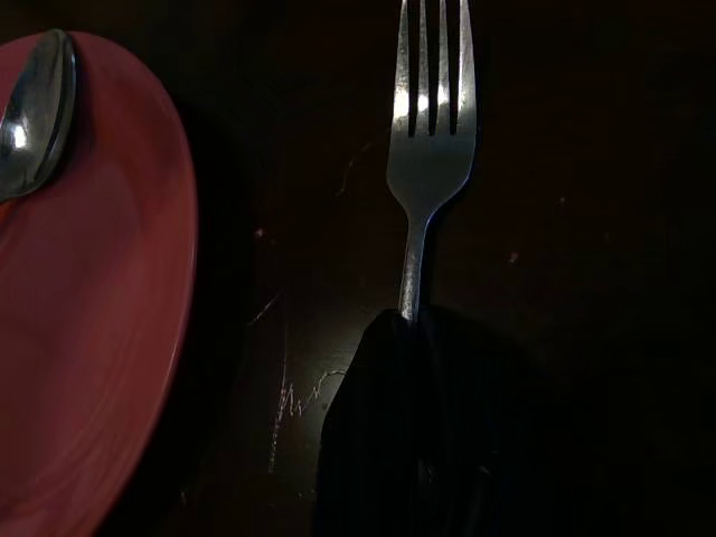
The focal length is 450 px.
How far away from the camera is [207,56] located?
0.536 feet

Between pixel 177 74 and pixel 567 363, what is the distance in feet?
0.511

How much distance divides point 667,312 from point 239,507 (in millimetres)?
105

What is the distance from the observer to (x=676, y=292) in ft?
0.294

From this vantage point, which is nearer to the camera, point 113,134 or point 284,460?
point 284,460

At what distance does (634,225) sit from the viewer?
9.6cm

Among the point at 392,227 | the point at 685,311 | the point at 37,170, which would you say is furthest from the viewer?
the point at 37,170

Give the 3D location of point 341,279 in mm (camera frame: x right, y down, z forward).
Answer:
(-5, 4, 117)

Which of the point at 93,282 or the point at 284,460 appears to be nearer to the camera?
the point at 284,460

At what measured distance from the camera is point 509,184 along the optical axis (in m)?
0.108

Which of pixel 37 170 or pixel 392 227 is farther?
pixel 37 170

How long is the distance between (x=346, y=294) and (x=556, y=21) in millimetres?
86

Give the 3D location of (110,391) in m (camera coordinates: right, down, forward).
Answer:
(-0.068, 0.035, 0.122)

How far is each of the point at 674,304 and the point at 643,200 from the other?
0.074 ft

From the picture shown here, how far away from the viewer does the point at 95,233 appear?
5.97 inches

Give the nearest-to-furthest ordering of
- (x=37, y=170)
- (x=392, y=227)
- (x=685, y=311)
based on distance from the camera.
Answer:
(x=685, y=311), (x=392, y=227), (x=37, y=170)

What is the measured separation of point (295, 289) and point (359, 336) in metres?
0.022

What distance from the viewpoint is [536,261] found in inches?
4.06

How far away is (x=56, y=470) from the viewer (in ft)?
0.406

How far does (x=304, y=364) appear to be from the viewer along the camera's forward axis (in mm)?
114

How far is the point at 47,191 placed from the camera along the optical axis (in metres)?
0.169

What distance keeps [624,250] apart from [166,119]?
121 mm

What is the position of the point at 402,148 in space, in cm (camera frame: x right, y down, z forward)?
(1.1, -3.0, 11.8)
